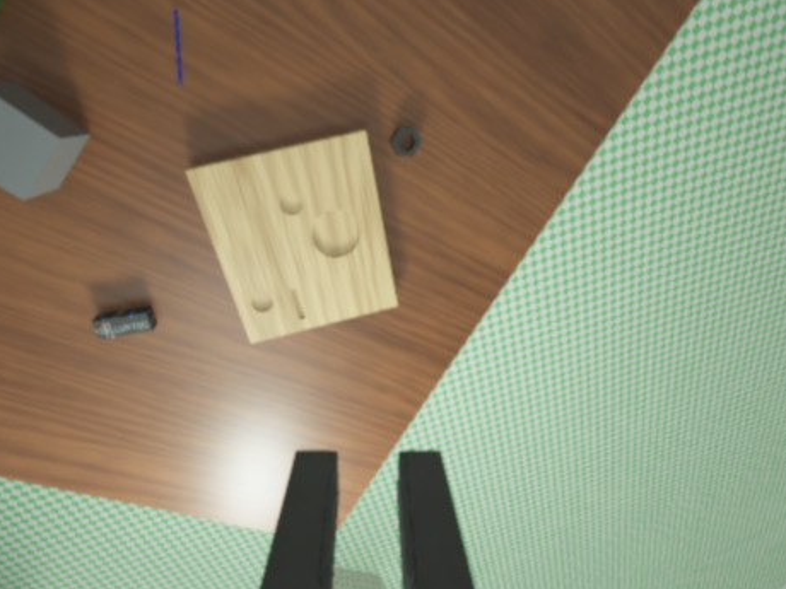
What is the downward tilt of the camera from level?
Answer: 64°
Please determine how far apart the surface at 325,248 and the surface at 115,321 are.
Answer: 22.3 centimetres
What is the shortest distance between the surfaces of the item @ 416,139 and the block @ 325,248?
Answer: 2.4 centimetres
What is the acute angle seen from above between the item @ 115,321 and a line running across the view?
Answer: 4°
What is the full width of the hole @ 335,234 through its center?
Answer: 4.9 centimetres
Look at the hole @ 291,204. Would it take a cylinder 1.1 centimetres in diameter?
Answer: Yep
